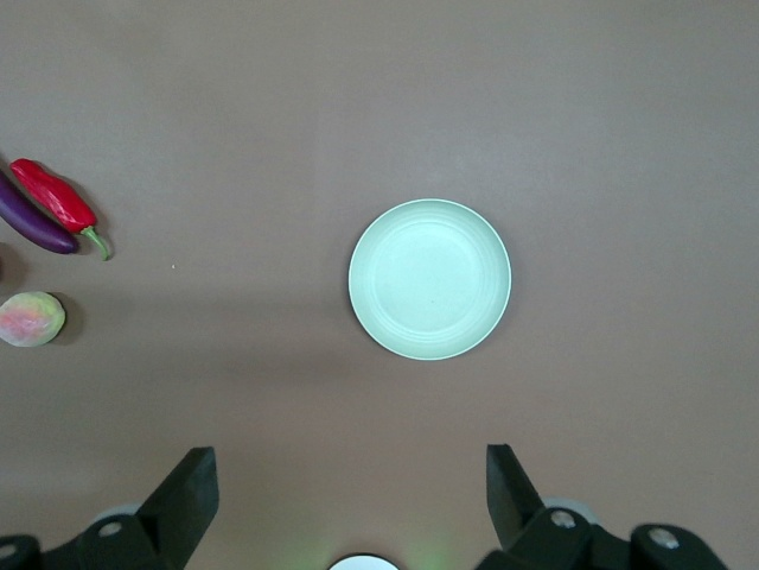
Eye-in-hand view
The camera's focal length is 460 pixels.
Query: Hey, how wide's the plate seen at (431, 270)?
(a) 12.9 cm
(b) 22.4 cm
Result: b
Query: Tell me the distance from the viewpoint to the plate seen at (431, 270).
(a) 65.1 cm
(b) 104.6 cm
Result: a
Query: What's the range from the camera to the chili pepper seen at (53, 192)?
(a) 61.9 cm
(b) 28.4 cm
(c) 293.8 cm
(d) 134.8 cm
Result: a
